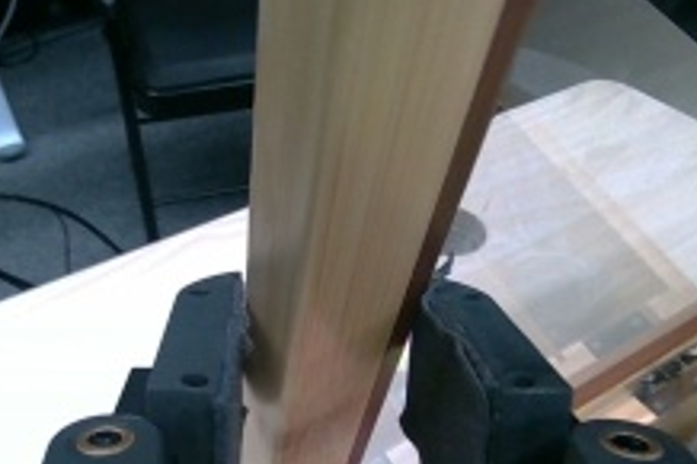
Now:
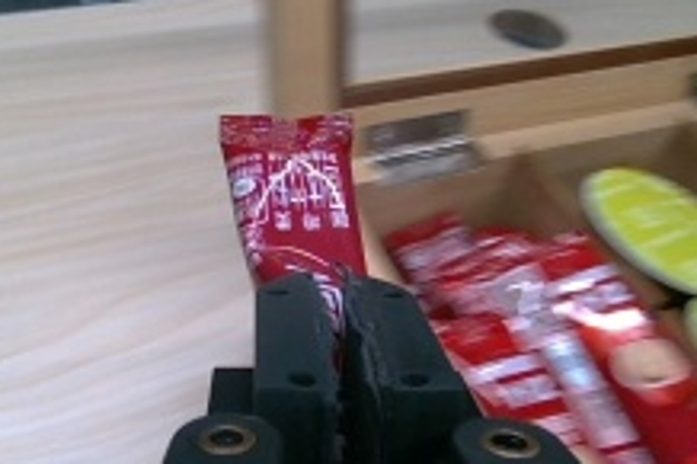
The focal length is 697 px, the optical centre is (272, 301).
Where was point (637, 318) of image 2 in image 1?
out of view
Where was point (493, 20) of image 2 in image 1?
hidden
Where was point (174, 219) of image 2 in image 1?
out of view
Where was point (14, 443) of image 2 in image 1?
out of view
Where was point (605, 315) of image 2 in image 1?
out of view
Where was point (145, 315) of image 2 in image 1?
out of view
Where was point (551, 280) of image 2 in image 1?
out of view
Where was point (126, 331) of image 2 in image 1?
out of view
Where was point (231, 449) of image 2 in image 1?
on the gripper
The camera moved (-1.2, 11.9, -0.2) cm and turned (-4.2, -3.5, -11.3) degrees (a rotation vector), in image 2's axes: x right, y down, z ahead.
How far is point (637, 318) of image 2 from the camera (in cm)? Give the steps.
Same point in image 1: out of view, so can't triangulate
Depth by eye ≈ 18.5 cm
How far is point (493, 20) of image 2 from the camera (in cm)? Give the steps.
Same point in image 1: hidden, so can't triangulate
Depth by eye ≈ 44.2 cm
